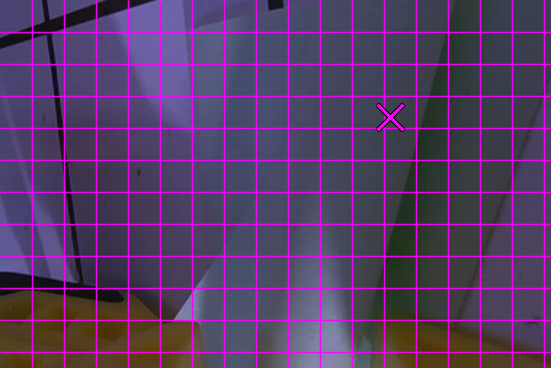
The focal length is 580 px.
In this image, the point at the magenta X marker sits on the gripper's right.
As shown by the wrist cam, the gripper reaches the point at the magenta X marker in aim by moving up.
